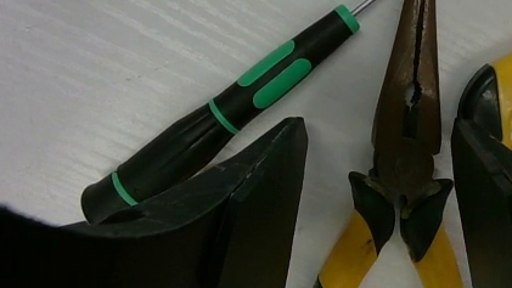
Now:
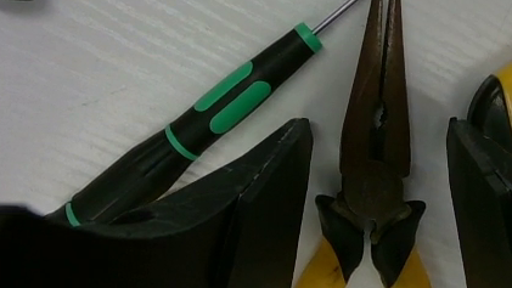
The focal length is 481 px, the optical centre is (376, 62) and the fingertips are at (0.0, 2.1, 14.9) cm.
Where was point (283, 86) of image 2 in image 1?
[323, 64]
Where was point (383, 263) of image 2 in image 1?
[413, 237]
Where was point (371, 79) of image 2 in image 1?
[406, 60]
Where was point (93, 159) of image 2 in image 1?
[137, 132]
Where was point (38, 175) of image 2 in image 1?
[82, 148]
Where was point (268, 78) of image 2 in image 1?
[309, 56]
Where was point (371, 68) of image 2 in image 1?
[406, 50]
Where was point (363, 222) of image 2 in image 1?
[394, 198]
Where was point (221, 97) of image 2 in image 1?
[264, 73]
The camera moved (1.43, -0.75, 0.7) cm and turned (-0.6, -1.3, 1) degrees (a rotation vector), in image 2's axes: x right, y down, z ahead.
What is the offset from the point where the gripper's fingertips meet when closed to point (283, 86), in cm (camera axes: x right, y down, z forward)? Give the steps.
Same point in image 1: (323, 64)
Lens distortion: small
Corrected for the turn = (323, 64) rotated by (0.6, 1.3, -1) degrees = (334, 60)
Disparity in x = 334 − 283 = 51 px
Pixels from centre = 334 − 376 = -42 px
Depth = (focal length × move right − pixels from centre × move ahead) ÷ disparity = (481 × 1.43 − (-42) × 0.7) ÷ 51 = (687.83 − (-29.4)) ÷ 51 = 717.23 ÷ 51 = 14.1 cm
Right of the camera = (x − centre x) × depth ÷ focal length = (283 − 376) × 14.1 ÷ 481 = -2.7 cm
Down from the camera = (y − centre y) × depth ÷ focal length = (86 − 62) × 14.1 ÷ 481 = 0.7 cm
From the fingertips = (right, down, depth) − fingertips = (-2.7, 0.7, 14.1) − (0.0, 2.1, 14.9) = (-2.7, -1.4, -0.8) cm
Is that point where the fingertips would close? maybe
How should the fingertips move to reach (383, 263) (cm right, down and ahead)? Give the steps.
Same point in image 1: (413, 237)
Lens distortion: small
Corrected for the turn = (413, 237) rotated by (0.6, 1.3, -1) degrees = (427, 231)
Disparity in x = 427 − 383 = 44 px
Pixels from centre = 427 − 376 = 51 px
Depth = (focal length × move right − pixels from centre × move ahead) ÷ disparity = (481 × 1.43 − 51 × 0.7) ÷ 44 = (687.83 − 35.7) ÷ 44 = 652.13 ÷ 44 = 14.8 cm
Right of the camera = (x − centre x) × depth ÷ focal length = (383 − 376) × 14.8 ÷ 481 = 0.2 cm
Down from the camera = (y − centre y) × depth ÷ focal length = (263 − 62) × 14.8 ÷ 481 = 6.2 cm
From the fingertips = (right, down, depth) − fingertips = (0.2, 6.2, 14.8) − (0.0, 2.1, 14.9) = (0.2, 4.1, -0.1) cm
Is that point where the fingertips would close? no
